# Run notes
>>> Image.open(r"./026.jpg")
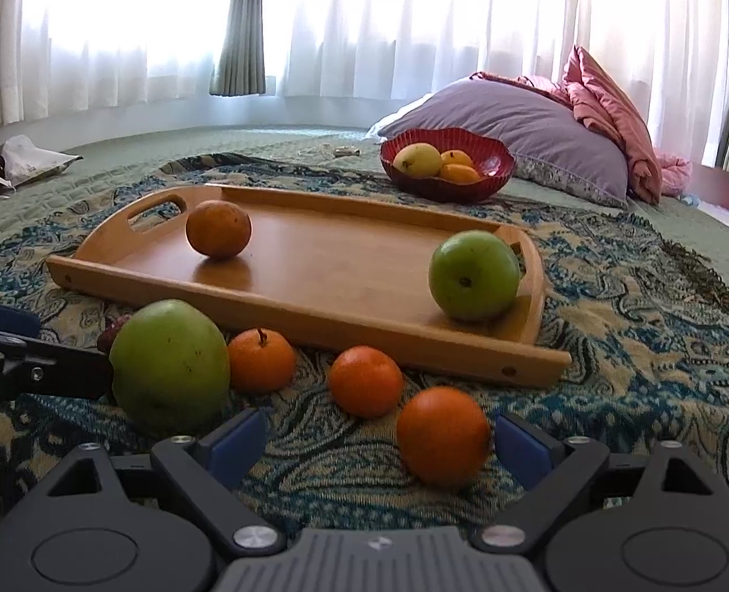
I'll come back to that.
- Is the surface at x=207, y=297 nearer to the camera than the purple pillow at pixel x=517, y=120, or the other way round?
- The surface at x=207, y=297
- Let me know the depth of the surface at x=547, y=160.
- Approximately 0.86 metres
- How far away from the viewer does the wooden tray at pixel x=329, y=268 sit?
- Approximately 0.33 metres
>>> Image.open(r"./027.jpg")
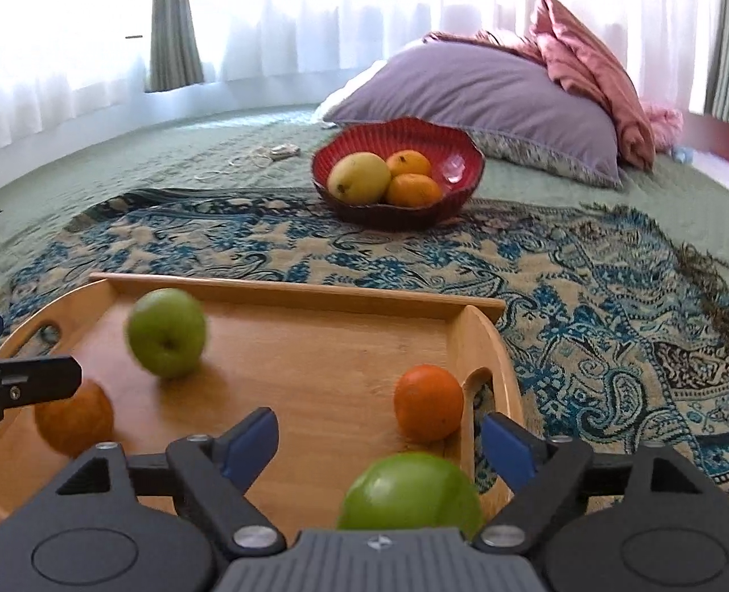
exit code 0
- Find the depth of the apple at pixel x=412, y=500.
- Approximately 0.13 metres
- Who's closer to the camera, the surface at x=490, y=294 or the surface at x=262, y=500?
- The surface at x=262, y=500
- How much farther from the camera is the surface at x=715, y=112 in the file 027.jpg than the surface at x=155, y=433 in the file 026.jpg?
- 0.90 metres
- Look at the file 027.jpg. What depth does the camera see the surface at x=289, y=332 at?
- Approximately 0.30 metres
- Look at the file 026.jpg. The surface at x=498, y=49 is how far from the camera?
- Approximately 1.42 metres
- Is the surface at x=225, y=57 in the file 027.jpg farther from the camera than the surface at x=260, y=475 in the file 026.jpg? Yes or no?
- Yes
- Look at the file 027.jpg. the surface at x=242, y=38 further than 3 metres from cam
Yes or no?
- No
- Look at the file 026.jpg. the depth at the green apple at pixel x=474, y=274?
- Approximately 0.24 metres
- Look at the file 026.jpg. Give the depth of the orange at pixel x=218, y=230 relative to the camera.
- Approximately 0.30 metres
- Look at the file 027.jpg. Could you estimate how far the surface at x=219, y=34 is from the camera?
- Approximately 1.44 metres
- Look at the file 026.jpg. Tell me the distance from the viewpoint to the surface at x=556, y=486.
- Approximately 0.07 metres
